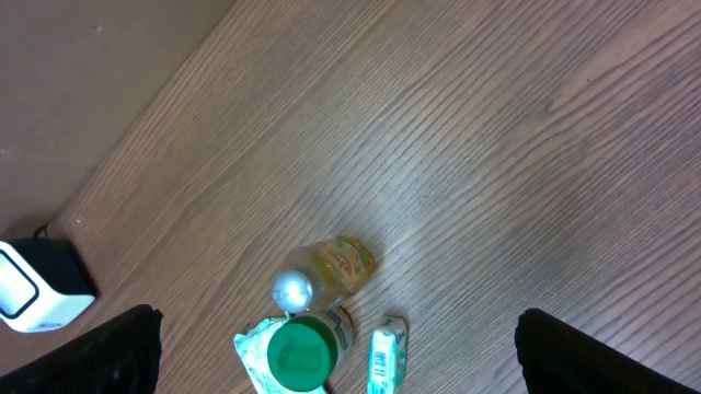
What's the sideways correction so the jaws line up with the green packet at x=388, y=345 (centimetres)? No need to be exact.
4 centimetres right.
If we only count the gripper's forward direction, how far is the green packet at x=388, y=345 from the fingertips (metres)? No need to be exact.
Roughly 0.18 metres.
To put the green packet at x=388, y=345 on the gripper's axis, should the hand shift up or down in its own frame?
Down.
